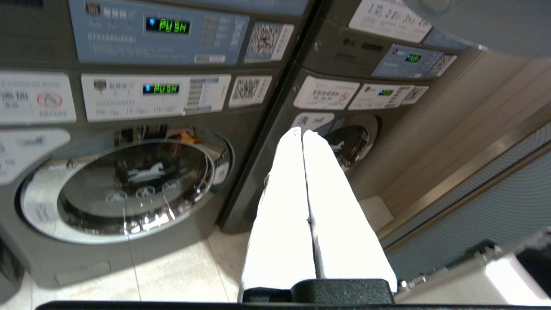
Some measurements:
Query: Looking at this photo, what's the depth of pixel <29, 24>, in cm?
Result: 37.9 cm
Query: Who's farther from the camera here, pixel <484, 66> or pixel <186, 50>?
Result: pixel <484, 66>
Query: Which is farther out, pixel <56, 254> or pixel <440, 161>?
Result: pixel <440, 161>
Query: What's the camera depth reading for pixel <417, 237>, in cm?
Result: 116.2 cm
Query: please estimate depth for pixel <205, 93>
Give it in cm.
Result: 61.9 cm
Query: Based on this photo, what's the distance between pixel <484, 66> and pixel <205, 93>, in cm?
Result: 106.1 cm
